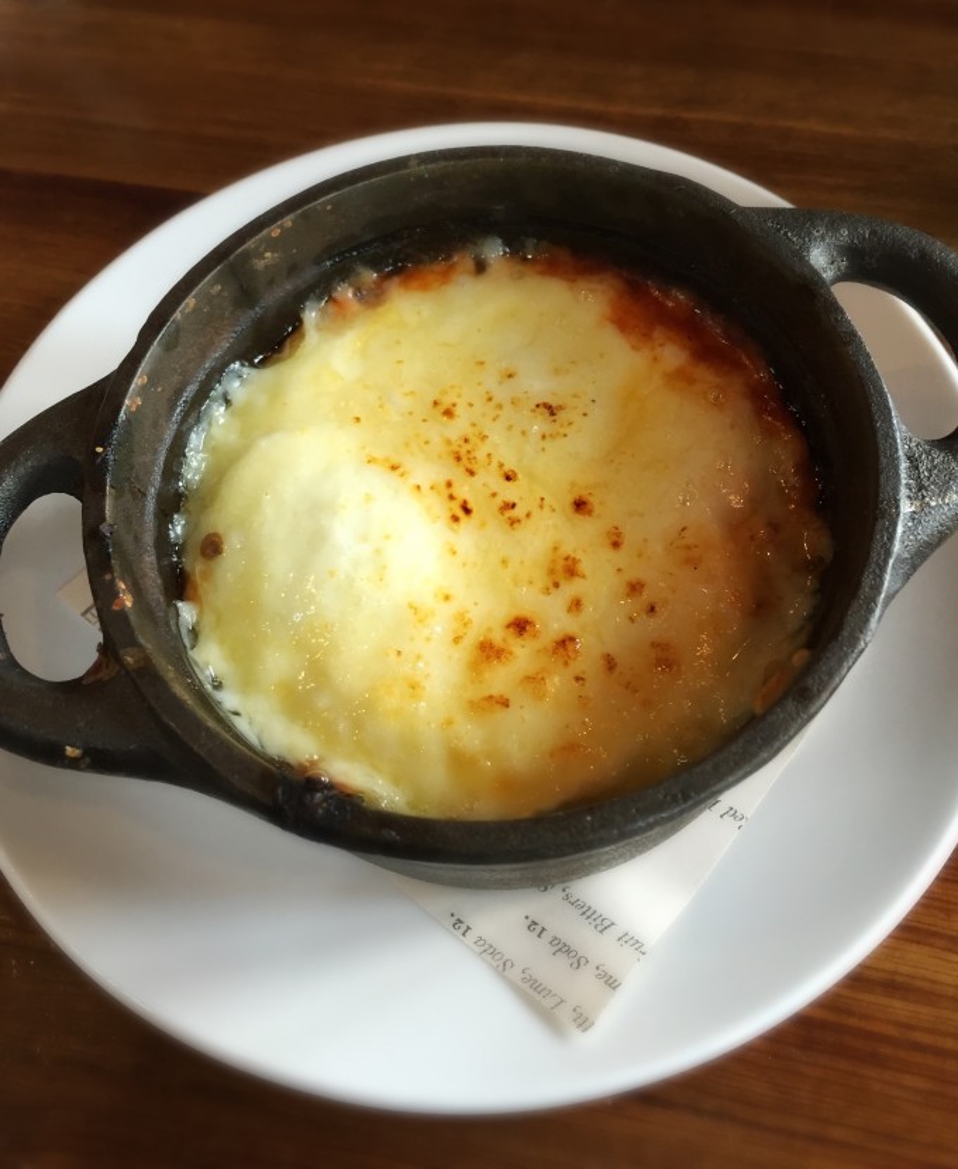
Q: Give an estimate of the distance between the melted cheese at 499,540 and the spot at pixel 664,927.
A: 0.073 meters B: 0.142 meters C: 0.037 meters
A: A: 0.073 meters
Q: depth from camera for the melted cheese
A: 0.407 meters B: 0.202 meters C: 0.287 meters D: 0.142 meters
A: C: 0.287 meters
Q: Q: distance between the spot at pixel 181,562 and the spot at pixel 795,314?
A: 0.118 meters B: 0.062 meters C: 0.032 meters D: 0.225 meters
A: A: 0.118 meters
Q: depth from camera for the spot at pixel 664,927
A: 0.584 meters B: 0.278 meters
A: B: 0.278 meters
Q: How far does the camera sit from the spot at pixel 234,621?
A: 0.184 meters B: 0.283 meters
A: B: 0.283 meters
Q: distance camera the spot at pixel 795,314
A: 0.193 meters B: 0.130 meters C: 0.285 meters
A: C: 0.285 meters
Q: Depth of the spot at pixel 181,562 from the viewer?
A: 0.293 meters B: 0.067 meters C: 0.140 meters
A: A: 0.293 meters
